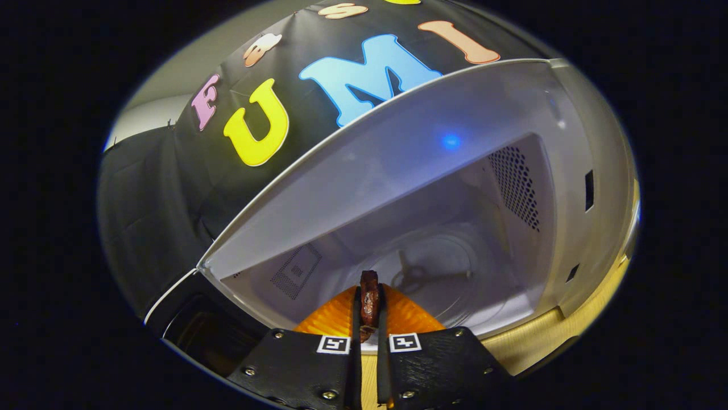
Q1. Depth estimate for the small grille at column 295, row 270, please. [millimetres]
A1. approximately 244 millimetres

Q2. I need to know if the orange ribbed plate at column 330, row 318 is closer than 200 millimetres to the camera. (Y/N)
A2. Y

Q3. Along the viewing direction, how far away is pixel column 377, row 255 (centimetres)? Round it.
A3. approximately 33 centimetres

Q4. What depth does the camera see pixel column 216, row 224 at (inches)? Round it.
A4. approximately 25 inches

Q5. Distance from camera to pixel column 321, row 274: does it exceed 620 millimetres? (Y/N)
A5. N

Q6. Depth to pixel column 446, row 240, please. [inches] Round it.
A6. approximately 10 inches

